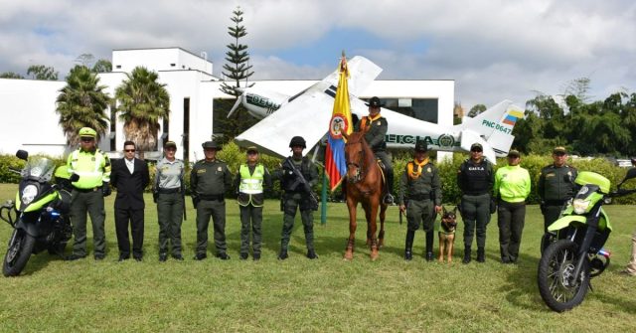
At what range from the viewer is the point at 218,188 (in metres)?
6.94

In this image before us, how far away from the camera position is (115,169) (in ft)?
22.2

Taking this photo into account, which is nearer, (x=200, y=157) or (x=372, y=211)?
(x=372, y=211)

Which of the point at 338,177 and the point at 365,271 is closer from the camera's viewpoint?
the point at 365,271

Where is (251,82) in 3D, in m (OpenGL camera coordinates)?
(-4.54, 5.81, -31.89)

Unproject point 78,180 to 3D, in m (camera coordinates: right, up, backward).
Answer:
(-3.41, -0.20, -6.59)

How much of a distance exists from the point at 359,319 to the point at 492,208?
3.49m

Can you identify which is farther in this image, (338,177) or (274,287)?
(338,177)

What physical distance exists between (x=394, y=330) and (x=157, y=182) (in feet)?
13.7

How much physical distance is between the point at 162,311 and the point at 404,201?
4.46 m

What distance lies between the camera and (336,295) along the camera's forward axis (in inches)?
208

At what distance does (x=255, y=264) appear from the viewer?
6.74 m

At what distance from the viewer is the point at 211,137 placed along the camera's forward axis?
33219mm

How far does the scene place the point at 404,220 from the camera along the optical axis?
12.9 m

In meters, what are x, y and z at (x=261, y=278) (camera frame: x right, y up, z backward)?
(-0.72, -1.44, -5.96)

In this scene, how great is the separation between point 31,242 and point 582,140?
45.7m

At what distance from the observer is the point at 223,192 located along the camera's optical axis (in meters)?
7.01

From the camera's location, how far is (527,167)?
716 inches

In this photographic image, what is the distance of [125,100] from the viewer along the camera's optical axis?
2925 centimetres

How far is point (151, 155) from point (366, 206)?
2555 centimetres

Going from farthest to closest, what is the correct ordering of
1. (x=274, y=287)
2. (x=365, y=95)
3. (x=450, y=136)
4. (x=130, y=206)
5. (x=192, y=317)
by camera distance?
1. (x=365, y=95)
2. (x=450, y=136)
3. (x=130, y=206)
4. (x=274, y=287)
5. (x=192, y=317)

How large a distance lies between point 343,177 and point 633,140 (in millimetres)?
44595

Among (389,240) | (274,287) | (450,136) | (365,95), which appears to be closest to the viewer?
(274,287)
